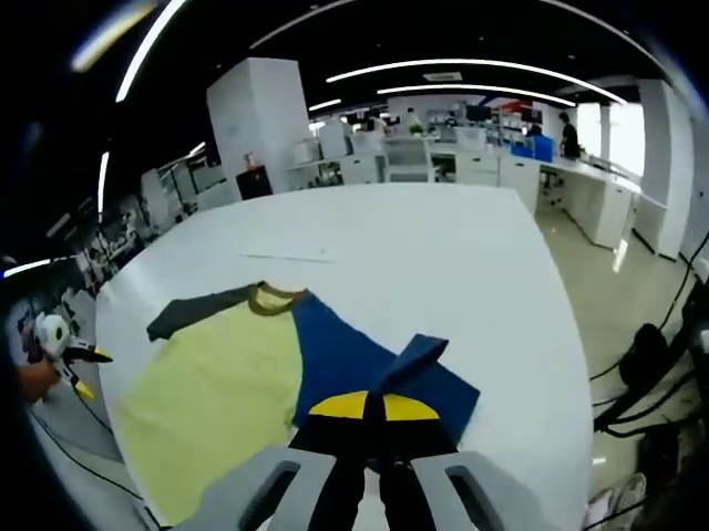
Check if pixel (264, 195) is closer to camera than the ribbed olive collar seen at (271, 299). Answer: No.
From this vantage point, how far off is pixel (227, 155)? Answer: Close to 264.6 cm.
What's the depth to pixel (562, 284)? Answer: 28.5 cm from the camera.
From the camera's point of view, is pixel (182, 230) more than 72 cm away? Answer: Yes.
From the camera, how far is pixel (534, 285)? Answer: Roughly 29.7 cm.
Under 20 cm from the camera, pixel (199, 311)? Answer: No.
